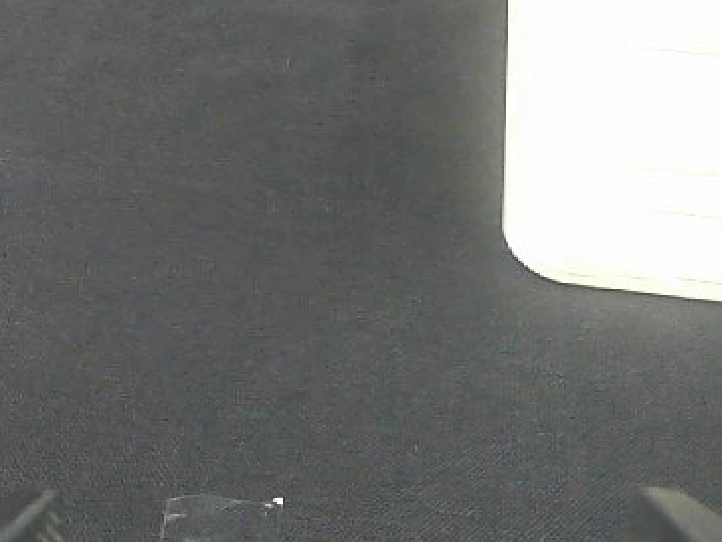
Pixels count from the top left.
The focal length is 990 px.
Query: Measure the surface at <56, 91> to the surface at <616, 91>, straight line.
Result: 30.1 cm
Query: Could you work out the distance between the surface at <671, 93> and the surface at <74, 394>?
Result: 26.4 cm
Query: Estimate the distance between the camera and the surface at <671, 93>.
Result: 37.3 cm
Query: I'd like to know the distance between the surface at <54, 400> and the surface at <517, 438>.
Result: 19.2 cm
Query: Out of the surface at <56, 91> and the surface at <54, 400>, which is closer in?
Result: the surface at <54, 400>
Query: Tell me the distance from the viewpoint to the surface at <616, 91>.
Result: 37.7 cm
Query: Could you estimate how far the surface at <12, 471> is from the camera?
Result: 38.5 cm
